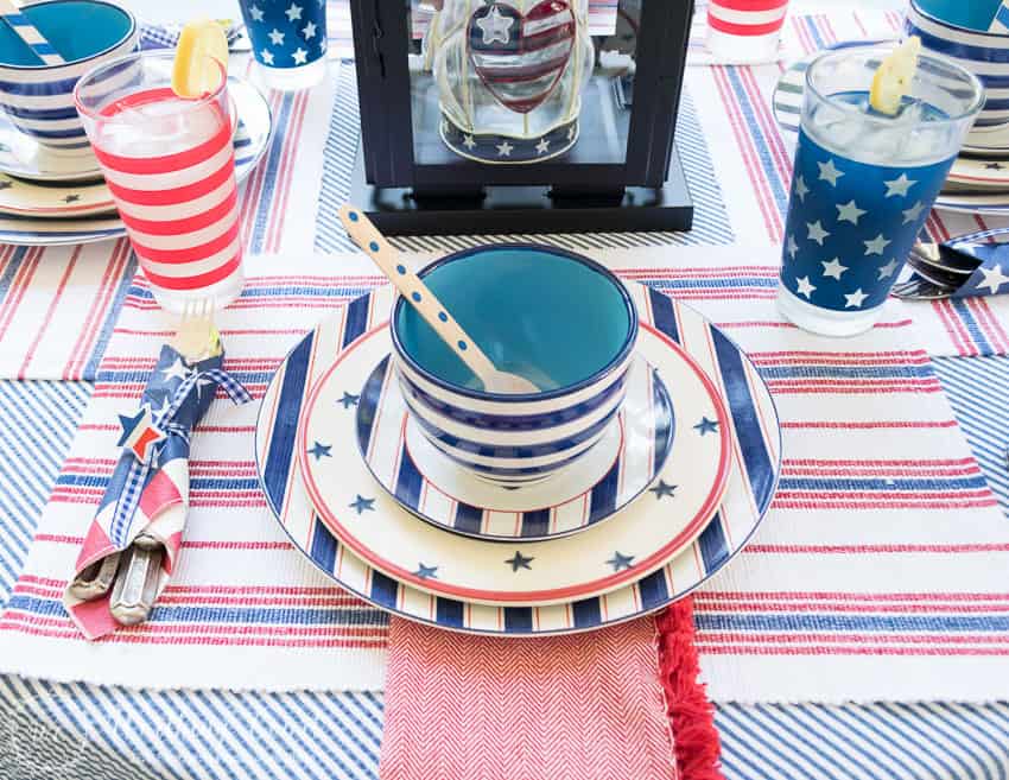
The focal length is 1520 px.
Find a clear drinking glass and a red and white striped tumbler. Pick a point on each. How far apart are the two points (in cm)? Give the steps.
Clear drinking glass: pixel (865, 185), depth ≈ 81.5 cm
Red and white striped tumbler: pixel (169, 176), depth ≈ 84.5 cm
Gap in the image plane ≈ 37.9 cm
Depth gap = 84.5 − 81.5 = 3.0 cm
Straight-line distance = √(gap in the image plane² + depth gap²) = √(37.9² + 3.0²) = 38.0 cm
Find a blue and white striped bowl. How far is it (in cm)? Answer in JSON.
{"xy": [527, 342], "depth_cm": 79.4}
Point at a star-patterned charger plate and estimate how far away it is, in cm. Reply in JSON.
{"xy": [554, 616], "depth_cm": 70.3}
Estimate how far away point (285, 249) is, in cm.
95.4
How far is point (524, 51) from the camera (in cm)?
88.9
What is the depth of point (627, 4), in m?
0.880
